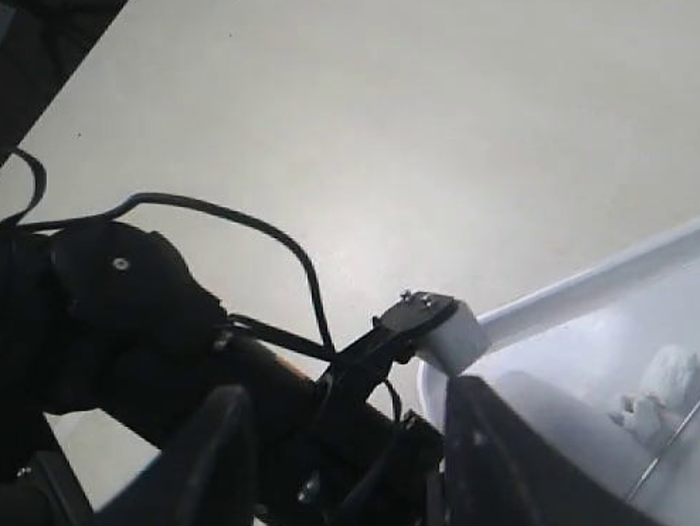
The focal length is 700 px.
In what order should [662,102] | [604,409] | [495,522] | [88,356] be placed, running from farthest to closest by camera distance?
[662,102]
[604,409]
[88,356]
[495,522]

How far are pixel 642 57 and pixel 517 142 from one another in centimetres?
8.2

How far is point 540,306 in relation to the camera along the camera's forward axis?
1.207ft

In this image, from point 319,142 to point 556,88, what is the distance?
0.177m

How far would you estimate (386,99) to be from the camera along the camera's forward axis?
19.75 inches

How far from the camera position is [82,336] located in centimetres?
23.9

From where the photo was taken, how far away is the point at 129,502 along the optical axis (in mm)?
82

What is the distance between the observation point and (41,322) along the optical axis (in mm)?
236

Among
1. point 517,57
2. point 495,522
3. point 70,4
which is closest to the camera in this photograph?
point 495,522

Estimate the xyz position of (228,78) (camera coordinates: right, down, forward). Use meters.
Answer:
(-0.109, -0.165, 0.622)

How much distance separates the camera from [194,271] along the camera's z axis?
0.540m

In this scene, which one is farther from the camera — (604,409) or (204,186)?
(204,186)

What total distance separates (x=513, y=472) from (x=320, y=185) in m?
0.427

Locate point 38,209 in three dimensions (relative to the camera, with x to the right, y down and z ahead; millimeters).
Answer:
(-320, -55, 716)

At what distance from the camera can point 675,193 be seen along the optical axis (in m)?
0.360

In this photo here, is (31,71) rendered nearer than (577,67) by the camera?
No

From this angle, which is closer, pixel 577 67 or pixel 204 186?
pixel 577 67

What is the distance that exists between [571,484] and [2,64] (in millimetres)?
1742

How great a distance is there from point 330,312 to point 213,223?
0.505 feet

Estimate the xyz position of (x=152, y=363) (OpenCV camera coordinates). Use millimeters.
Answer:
(-69, 35, 243)

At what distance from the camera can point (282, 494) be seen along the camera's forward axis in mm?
241

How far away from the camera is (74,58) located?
1.512 metres
